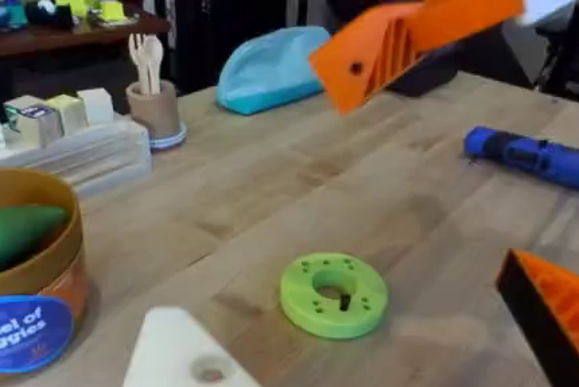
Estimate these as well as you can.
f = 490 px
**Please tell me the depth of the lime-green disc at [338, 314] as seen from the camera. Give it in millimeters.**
380

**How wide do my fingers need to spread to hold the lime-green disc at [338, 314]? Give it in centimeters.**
8.7

